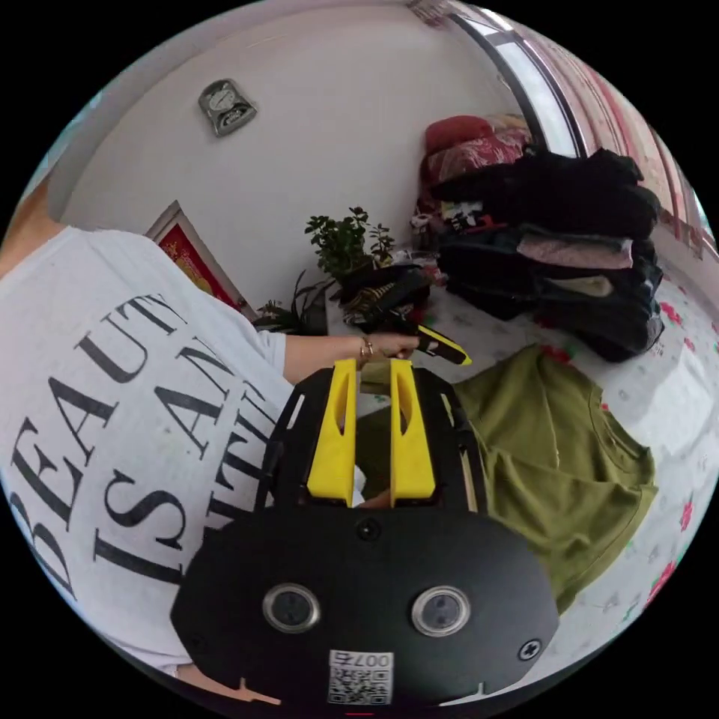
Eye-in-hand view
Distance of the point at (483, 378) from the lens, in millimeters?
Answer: ~474 millimeters.
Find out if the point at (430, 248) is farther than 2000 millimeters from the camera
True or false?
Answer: False.
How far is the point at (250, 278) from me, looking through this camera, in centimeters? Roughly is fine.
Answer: ~158 centimeters.
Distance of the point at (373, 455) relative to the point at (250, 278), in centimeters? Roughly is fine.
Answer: ~176 centimeters.
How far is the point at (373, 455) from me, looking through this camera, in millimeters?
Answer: ~466 millimeters.
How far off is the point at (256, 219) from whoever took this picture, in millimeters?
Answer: ~1256 millimeters.
